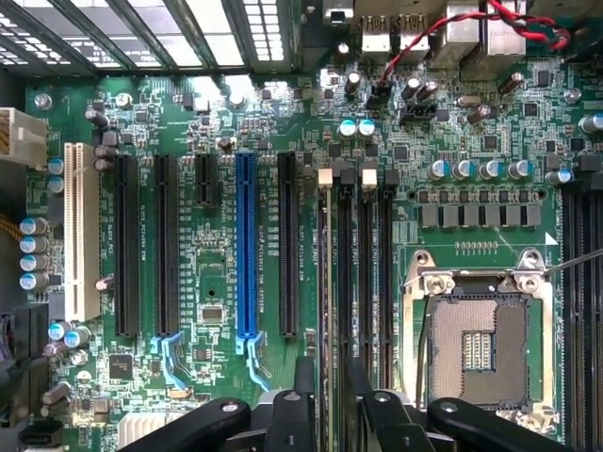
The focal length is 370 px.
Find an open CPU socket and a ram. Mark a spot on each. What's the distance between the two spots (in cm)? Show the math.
Open CPU socket: pixel (480, 349), depth: about 18.7 cm
Ram: pixel (327, 283), depth: about 18.5 cm
Difference in the image plane: about 8.5 cm
Depth difference = 18.7 - 18.5 = 0.2 cm
Total distance = sqrt(difference in the image plane^2 + depth difference^2) = sqrt(8.5^2 + 0.2^2) = 8.5 cm
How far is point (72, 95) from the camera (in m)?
0.190
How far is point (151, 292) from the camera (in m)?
0.189
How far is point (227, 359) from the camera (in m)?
0.189
